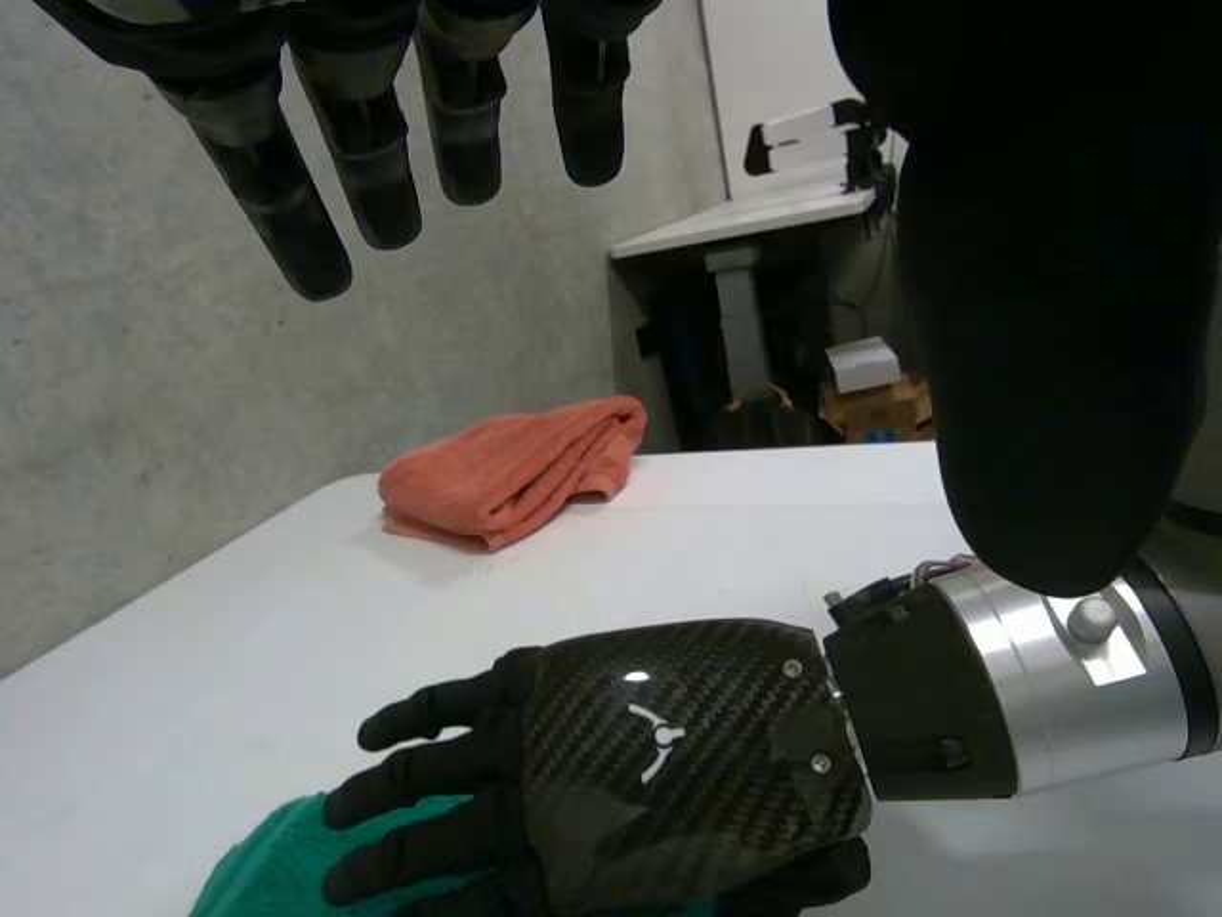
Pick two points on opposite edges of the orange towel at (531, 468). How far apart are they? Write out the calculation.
Physical size: about 27.9 cm
Edge pixels: (389, 528), (644, 421)
Apparent size = sqrt((644 - 389)^2 + (528 - 421)^2) = 277 px
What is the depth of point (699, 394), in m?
1.974
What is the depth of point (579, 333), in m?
1.611
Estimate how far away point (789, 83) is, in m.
2.122
